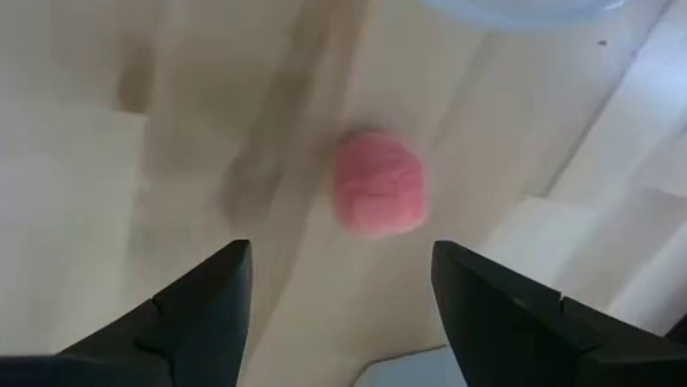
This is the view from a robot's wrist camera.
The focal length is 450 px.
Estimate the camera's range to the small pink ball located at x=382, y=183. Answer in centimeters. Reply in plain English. Seen from the camera, the small pink ball located at x=382, y=183 lies at a depth of 13.5 cm.
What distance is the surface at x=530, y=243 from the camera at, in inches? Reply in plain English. The z-distance from the camera to the surface at x=530, y=243 is 7.5 in.
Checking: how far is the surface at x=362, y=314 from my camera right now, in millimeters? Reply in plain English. The estimated depth of the surface at x=362, y=314 from the camera is 192 mm.
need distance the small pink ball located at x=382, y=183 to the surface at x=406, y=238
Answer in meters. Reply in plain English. Straight-line distance, the small pink ball located at x=382, y=183 to the surface at x=406, y=238: 0.044 m.
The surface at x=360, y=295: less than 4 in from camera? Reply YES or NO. NO
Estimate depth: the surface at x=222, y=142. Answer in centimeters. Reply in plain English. The surface at x=222, y=142 sits 13.4 cm from the camera.
